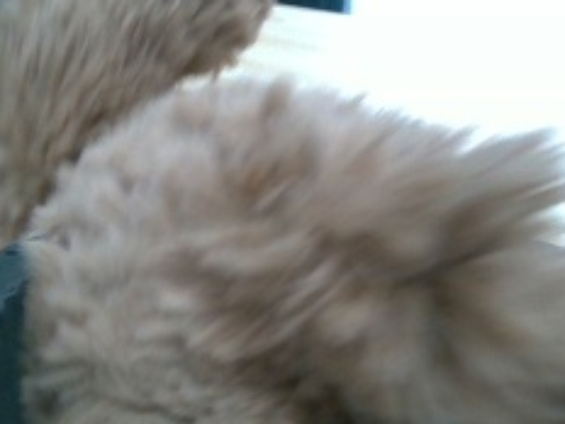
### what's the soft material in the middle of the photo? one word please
fur

### I need the depth offset of the point at <488, 74> relative to the point at <147, 374>, please.
317mm

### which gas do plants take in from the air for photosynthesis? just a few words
carbon dioxide

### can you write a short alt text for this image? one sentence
a blurry close-up of something fluffy and tan against a bright background.

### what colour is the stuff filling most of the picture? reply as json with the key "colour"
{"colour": "light brown"}

### I want the depth gap: how far behind the point at <485, 237> is the point at <510, 69>?
322mm

